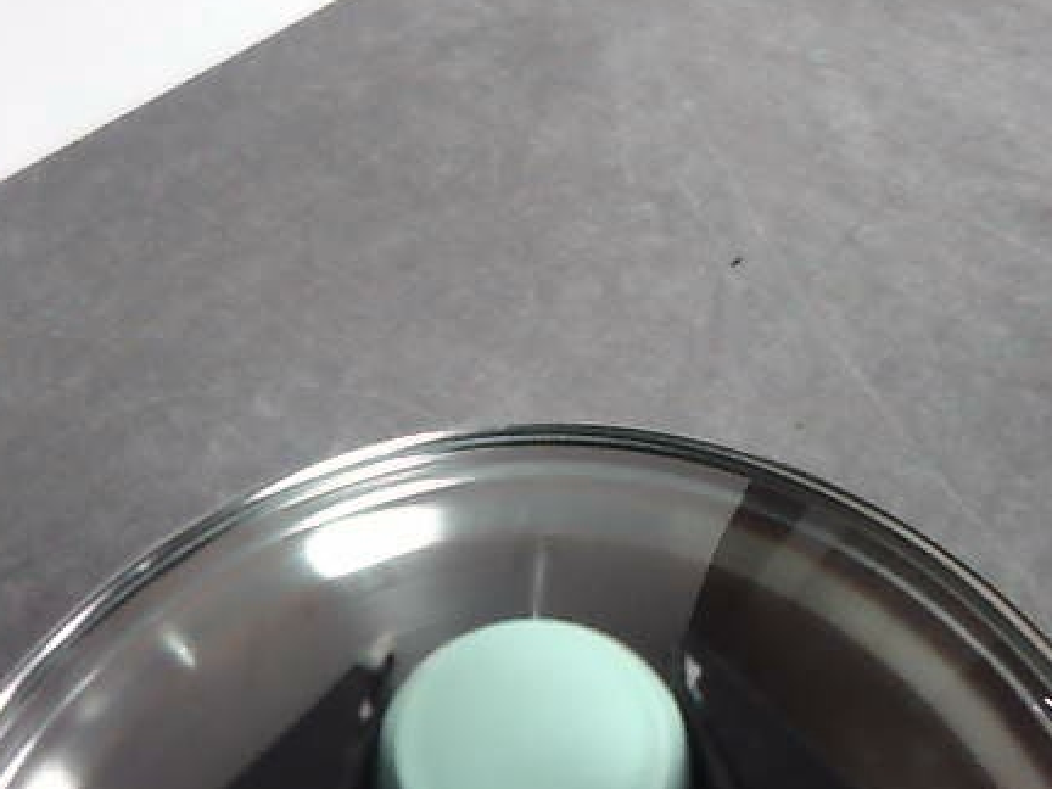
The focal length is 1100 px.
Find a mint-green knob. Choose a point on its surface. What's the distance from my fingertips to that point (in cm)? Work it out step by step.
Where the fingertips would meet: at (541, 683), depth ≈ 12.3 cm
Mint-green knob: at (532, 746), depth ≈ 10.1 cm
Ahead = object depth - fingertip depth = 10.1 - 12.3 = -2.2 cm
Right of the fingertips ≈ -0.1 cm
Down from the fingertips ≈ 0.0 cm
Total distance = √(ahead² + right² + down²) = √((-2.2)² + (-0.1)² + 0.0²) = 2.2 cm
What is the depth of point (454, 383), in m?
0.397
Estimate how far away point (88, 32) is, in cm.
49.3
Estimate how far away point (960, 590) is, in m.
0.163
